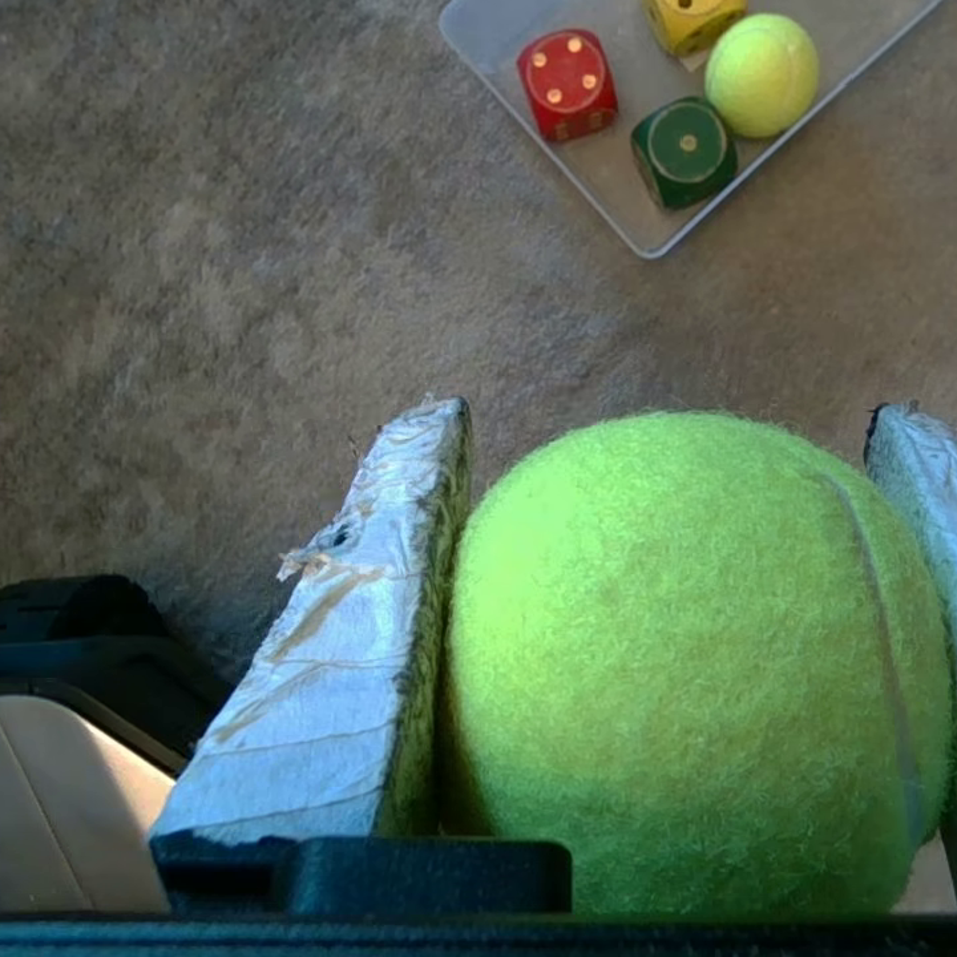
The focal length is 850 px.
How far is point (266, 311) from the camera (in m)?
0.560
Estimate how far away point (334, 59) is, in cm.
54.2
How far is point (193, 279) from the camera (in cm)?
55.9
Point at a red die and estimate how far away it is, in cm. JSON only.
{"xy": [568, 84], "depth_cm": 49.1}
